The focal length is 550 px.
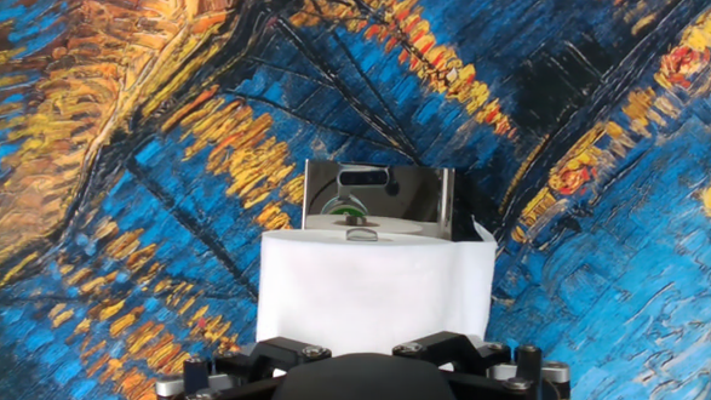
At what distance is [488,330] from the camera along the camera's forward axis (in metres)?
0.385

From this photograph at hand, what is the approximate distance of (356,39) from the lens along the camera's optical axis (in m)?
0.385

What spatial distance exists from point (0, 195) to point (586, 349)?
435 mm

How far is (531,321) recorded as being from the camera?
38.4 cm

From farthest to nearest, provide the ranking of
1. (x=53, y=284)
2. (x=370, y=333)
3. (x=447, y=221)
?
(x=53, y=284) > (x=447, y=221) > (x=370, y=333)

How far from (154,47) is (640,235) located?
365 mm

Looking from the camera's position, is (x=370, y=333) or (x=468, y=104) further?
(x=468, y=104)

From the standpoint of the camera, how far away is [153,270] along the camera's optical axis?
0.399 m

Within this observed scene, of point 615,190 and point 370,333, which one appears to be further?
point 615,190

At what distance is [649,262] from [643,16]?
0.552 ft

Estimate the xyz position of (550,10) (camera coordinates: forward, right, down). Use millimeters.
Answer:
(374, 133, -130)

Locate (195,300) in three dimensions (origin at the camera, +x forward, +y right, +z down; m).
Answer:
(0.399, -0.115, 0.072)

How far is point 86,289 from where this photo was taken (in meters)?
0.403

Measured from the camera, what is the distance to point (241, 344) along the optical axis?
15.67 inches

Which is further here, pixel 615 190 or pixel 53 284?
pixel 53 284

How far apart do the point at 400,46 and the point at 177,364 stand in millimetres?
278

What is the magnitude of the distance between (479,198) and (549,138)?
0.208ft

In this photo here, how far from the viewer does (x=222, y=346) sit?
39.9 cm

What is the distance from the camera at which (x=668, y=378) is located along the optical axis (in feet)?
1.243

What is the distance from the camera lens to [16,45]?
39.9cm

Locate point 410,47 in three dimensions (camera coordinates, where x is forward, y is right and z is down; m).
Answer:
(0.377, 0.038, -0.105)

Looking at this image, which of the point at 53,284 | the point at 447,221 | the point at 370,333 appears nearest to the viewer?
the point at 370,333

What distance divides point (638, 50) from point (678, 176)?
9.1 cm
